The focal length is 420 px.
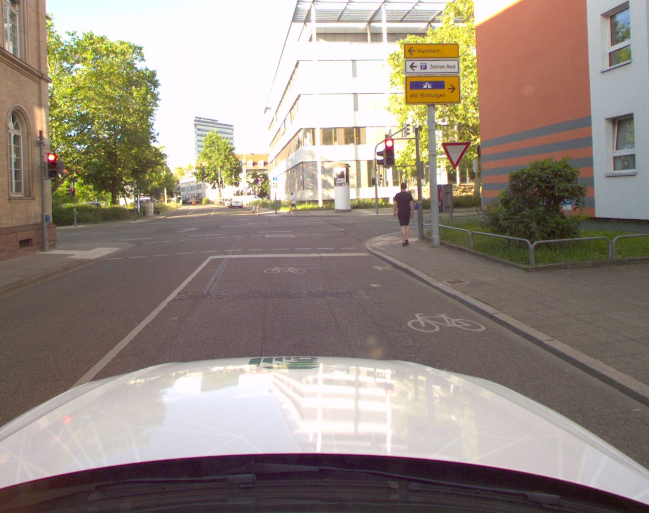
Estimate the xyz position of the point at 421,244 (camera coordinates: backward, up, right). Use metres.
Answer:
(-12.45, 0.40, 2.66)

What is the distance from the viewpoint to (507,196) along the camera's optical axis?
32.3 feet

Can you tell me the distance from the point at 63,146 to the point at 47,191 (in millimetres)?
20558

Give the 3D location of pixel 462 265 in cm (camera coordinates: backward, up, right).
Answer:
(-911, -12, 275)

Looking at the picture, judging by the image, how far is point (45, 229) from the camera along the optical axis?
512 inches

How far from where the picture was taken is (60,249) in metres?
14.0

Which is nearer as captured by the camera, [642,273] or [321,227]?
[642,273]

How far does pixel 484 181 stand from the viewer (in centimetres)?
1761

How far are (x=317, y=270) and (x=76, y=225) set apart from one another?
28642 millimetres

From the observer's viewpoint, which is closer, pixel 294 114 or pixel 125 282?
pixel 125 282

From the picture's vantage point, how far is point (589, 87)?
1225 cm

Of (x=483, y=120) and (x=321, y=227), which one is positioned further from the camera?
(x=321, y=227)

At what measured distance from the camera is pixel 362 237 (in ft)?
51.6

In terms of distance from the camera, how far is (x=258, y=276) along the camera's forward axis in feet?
27.5

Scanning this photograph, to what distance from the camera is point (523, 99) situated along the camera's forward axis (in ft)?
48.7

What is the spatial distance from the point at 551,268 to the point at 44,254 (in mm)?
13672

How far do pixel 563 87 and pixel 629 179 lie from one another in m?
3.46

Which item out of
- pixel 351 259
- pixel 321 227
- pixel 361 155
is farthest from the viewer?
pixel 361 155

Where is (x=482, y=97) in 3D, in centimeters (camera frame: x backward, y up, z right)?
(-1701, 631, 623)

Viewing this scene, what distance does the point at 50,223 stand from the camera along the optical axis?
13.8m

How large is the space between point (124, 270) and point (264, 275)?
148 inches

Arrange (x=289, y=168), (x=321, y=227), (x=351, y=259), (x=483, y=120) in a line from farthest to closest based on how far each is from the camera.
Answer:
(x=289, y=168), (x=321, y=227), (x=483, y=120), (x=351, y=259)

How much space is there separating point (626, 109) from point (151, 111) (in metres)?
32.4
